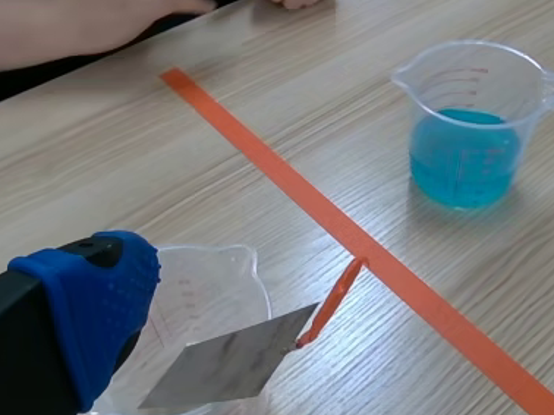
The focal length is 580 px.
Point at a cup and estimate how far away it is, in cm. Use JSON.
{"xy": [479, 94], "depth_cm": 41.9}
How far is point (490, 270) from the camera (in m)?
0.378
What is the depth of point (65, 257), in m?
0.090
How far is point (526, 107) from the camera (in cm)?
39.3
